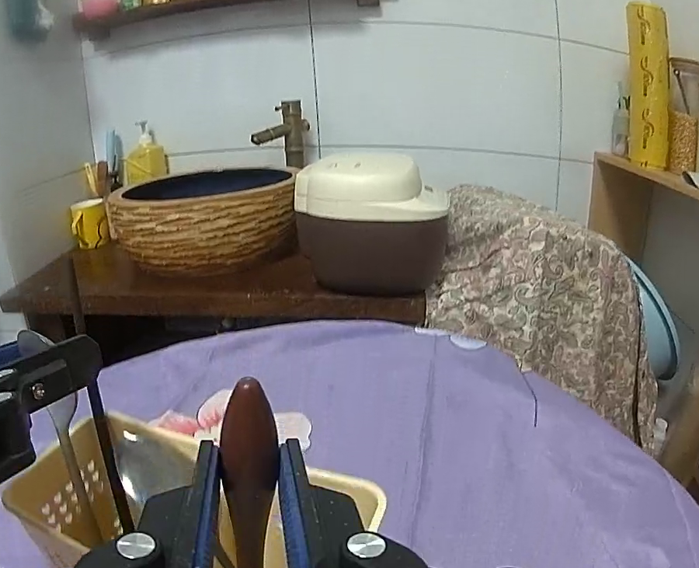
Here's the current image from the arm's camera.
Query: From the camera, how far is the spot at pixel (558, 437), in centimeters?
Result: 40.0 cm
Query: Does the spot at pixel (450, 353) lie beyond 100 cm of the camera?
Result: no
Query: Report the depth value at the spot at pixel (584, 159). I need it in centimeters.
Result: 107.6 cm
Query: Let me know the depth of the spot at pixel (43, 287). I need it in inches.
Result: 30.7 in
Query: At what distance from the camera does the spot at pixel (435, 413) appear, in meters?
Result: 0.431 m
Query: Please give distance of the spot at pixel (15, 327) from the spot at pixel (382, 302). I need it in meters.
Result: 0.772 m
